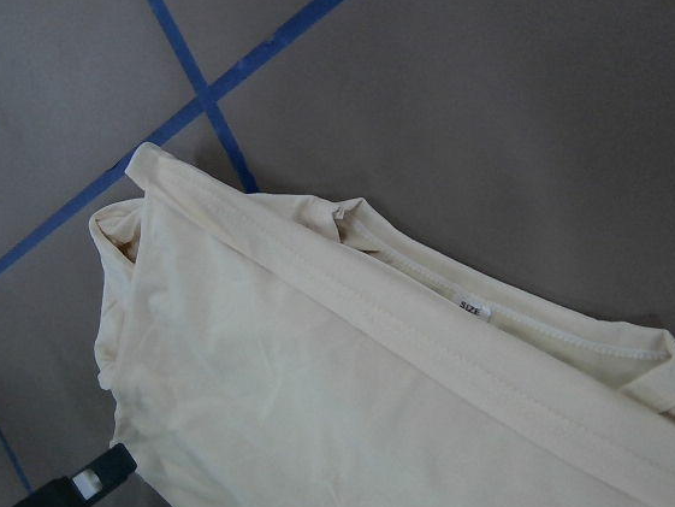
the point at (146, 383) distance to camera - 37.0 centimetres
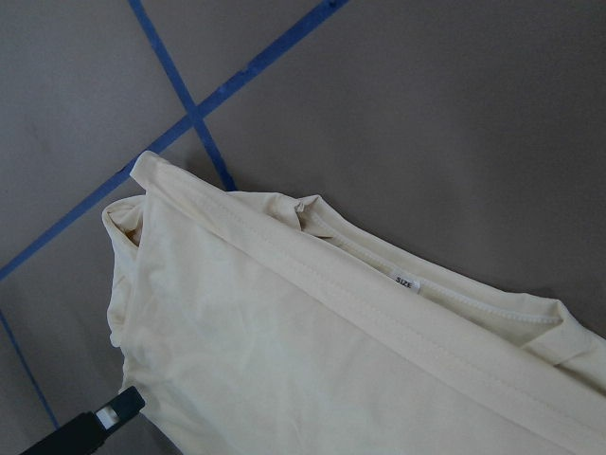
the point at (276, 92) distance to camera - 28.2 centimetres
